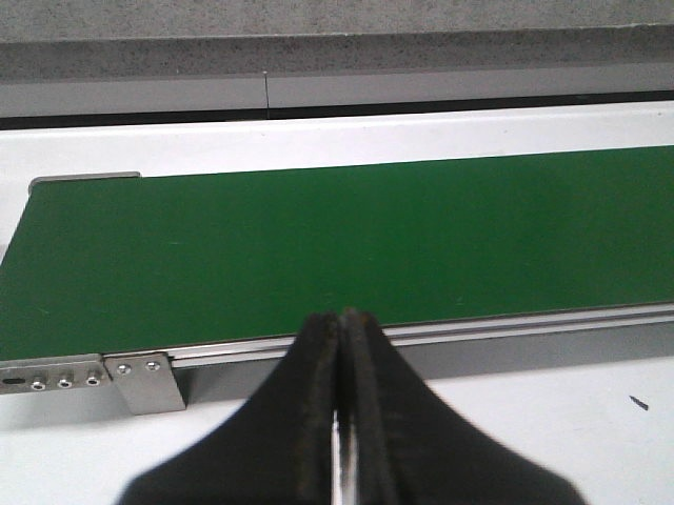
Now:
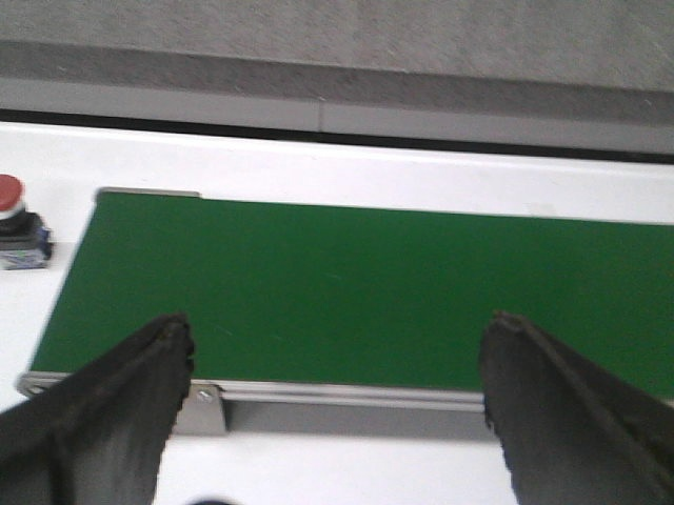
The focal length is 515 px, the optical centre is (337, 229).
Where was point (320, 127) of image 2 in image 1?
[269, 103]
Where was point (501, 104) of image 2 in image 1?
[445, 59]
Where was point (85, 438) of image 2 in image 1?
on the gripper
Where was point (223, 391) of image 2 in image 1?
[174, 360]
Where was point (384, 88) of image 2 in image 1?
[326, 55]
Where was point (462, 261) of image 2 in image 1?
[413, 209]
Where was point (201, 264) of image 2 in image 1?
[145, 240]
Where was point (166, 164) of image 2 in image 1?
[113, 156]
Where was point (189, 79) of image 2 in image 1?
[125, 66]
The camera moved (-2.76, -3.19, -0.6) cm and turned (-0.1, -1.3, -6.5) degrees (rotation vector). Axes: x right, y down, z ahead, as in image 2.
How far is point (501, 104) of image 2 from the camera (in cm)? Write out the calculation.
Same point in image 1: (445, 59)
Lens distortion: small
Without the rotation = (445, 59) rotated by (0.1, 1.3, 6.5) degrees = (476, 71)
Shift in y = 71 - 104 = -33 px
Pixels from centre = 71 - 229 = -158 px
Depth = (focal length * move down - pixels from centre * move ahead) / shift = (515 * (-3.19) - (-158) * (-0.6)) / (-33) = (-1642.85 - 94.8) / (-33) = -1737.65 / (-33) = 52.7 cm
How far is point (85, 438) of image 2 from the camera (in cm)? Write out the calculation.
Same point in image 1: it moves with the camera, so can't triangulate
Depth by eye ~ 7.2 cm
